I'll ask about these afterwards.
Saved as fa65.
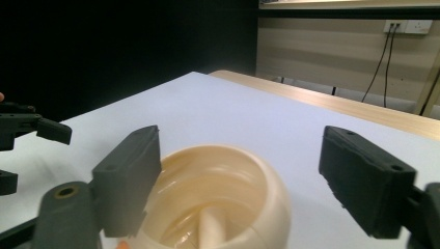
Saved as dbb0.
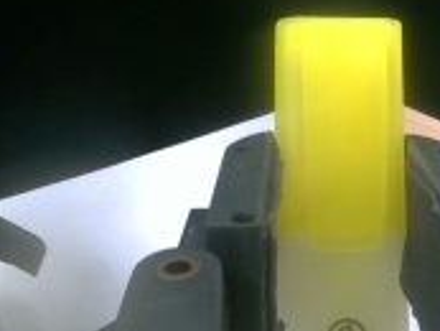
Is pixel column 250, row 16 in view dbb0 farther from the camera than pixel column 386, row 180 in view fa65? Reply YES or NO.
YES.
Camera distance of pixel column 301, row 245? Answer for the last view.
Around 9.7 centimetres.
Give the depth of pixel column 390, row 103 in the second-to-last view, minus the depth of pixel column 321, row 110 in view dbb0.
116.8 centimetres.
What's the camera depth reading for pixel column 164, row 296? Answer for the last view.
Around 6.6 centimetres.
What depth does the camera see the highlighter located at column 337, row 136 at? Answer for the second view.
Around 9.7 centimetres.
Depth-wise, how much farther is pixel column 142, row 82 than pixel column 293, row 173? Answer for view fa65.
Around 58.3 centimetres.
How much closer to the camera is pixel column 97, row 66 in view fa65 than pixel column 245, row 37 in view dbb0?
25.2 centimetres.
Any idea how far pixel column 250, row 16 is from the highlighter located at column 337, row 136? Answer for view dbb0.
Around 90.8 centimetres.
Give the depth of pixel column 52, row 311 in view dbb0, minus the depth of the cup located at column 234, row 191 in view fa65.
21.8 centimetres.
